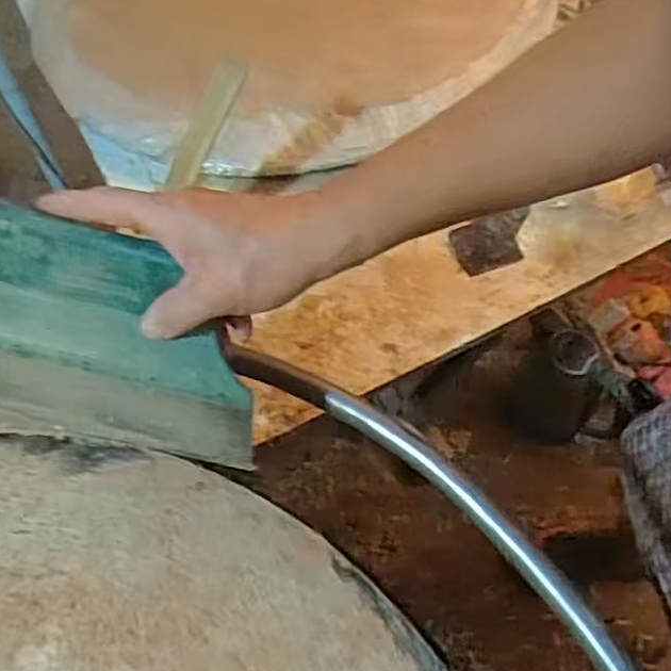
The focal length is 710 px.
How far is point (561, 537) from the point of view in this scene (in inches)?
46.09

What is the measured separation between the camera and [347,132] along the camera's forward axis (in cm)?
79.6

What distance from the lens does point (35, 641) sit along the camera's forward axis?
1.247 feet

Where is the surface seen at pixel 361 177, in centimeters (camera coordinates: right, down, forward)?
(1.3, -7.9, 35.3)

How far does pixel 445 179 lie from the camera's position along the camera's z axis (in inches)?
14.24

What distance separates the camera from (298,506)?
3.474 feet

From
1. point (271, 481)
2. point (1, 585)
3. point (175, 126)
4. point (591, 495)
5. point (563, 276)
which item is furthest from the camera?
point (591, 495)

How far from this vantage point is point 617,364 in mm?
1339

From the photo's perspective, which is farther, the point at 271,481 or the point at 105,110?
the point at 271,481

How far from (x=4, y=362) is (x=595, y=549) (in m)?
1.028

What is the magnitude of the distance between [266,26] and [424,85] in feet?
0.736

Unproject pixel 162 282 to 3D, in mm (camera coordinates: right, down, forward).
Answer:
(-92, -28, 378)

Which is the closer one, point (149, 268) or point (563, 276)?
point (149, 268)

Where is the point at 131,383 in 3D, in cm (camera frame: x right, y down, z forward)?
(-11.7, 2.7, 40.9)

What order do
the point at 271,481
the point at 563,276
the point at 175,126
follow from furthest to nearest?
1. the point at 271,481
2. the point at 175,126
3. the point at 563,276

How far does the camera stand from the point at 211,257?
35.3cm

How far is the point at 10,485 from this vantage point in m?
0.427

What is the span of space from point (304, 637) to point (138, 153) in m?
0.607

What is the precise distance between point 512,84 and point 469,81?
0.516 meters

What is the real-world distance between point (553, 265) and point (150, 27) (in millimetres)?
571

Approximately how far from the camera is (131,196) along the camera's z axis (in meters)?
0.359

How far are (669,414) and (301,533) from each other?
49.0 cm
